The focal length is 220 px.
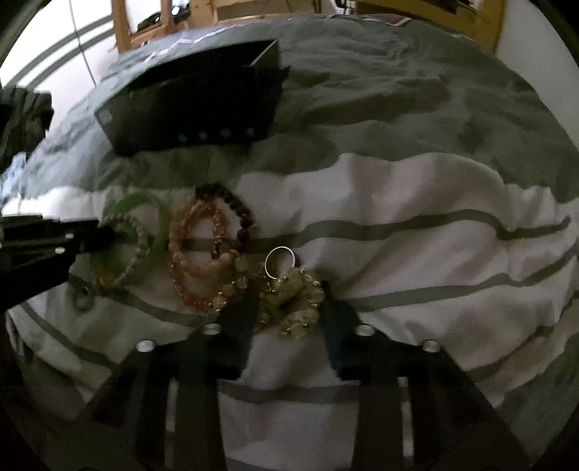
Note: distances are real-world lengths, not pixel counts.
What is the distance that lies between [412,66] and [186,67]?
0.321 meters

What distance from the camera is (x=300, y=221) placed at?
0.433 feet

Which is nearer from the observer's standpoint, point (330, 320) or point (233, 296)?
point (330, 320)

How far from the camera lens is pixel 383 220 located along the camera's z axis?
0.392ft

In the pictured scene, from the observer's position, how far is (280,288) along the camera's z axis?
11.3 centimetres

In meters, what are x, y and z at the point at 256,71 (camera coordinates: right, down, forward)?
(-0.022, -0.109, 0.120)

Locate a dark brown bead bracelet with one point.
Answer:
[235, 203]

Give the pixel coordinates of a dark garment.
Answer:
[22,120]

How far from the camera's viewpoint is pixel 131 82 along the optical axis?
163mm

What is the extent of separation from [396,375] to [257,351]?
0.225 ft

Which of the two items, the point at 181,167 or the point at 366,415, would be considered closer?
the point at 366,415

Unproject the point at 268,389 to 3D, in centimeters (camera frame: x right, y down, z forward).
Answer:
(-1.1, 7.7, 9.1)

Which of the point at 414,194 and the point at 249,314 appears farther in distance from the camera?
the point at 414,194

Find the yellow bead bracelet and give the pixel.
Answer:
[300,301]

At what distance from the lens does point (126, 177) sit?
164mm

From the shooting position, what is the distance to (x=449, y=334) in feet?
0.262

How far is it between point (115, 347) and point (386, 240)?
188mm

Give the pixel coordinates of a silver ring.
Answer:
(279, 250)

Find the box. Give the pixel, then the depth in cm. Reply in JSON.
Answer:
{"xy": [195, 105], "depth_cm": 13.7}

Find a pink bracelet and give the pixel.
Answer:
(195,261)

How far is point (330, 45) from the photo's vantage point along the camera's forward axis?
0.848ft

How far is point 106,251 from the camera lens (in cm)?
13.4

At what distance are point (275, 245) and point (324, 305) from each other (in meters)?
0.047
